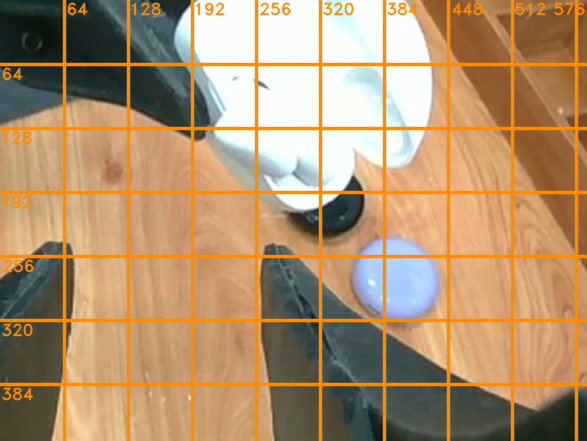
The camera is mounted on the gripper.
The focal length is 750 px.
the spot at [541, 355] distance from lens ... 46 cm
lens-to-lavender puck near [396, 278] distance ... 44 cm
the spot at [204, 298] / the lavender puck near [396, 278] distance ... 11 cm
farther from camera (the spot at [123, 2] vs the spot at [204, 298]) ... the spot at [204, 298]
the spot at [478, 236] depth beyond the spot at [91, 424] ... 11 cm
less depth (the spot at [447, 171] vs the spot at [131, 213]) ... the spot at [131, 213]
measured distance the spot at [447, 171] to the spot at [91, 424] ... 28 cm
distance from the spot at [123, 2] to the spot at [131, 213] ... 29 cm
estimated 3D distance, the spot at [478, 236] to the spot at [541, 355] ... 8 cm
